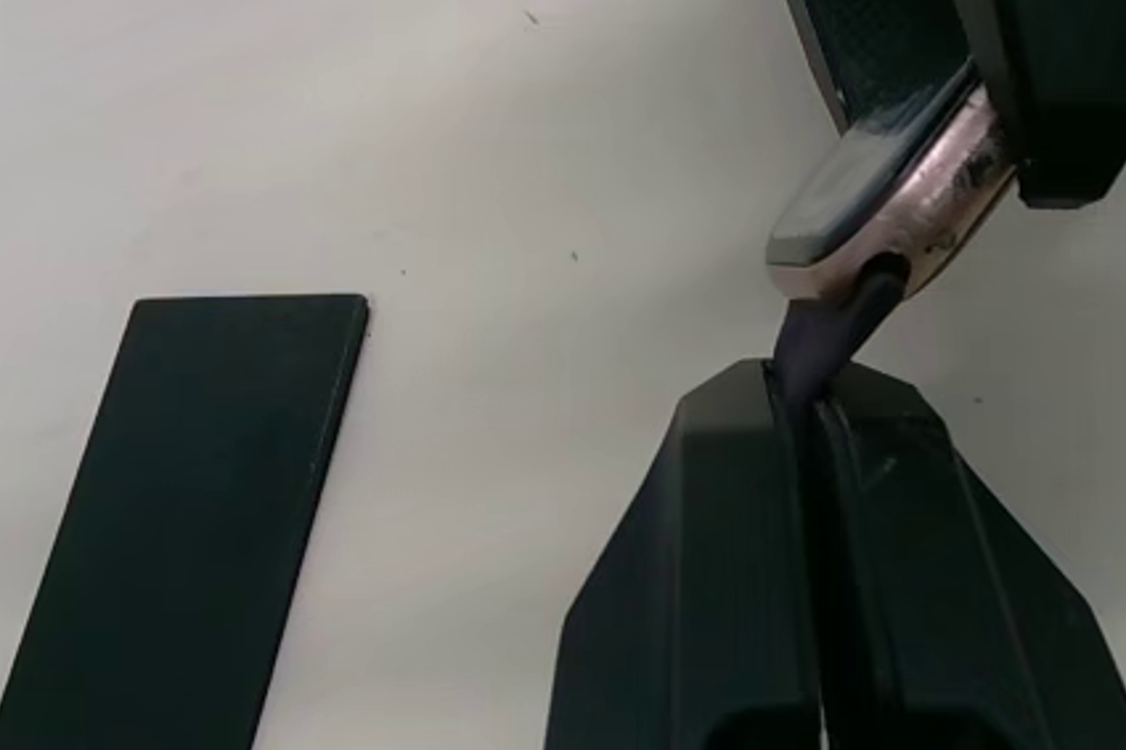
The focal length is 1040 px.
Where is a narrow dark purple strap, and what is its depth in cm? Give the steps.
Position in the image: (817, 335)
Opposite edges: (777, 385), (884, 257)
Apparent span = sqrt((884 - 777)^2 + (385 - 257)^2) = 167 px
Real span ≈ 1.4 cm
Depth = focal length * real span / apparent span = 1040 * 1.4 / 167 = 8.7 cm
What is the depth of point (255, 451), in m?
0.20
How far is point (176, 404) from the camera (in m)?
0.21
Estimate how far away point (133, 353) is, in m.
0.22
